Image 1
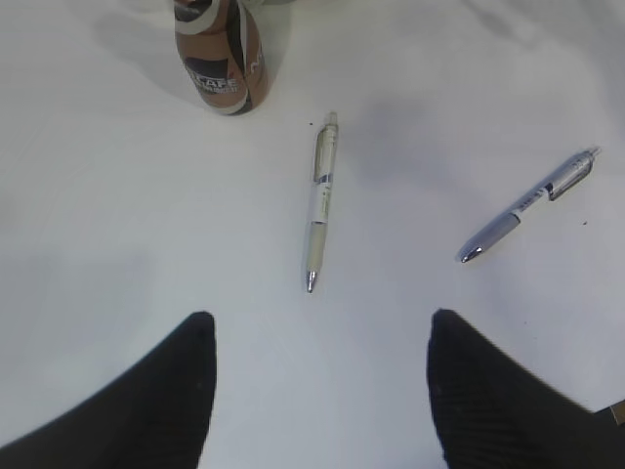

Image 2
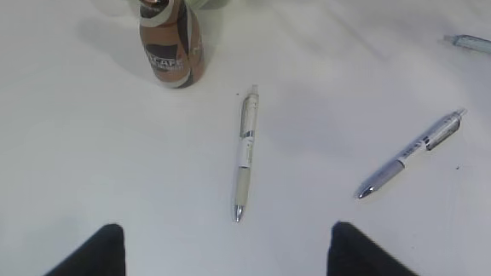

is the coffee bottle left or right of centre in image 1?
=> left
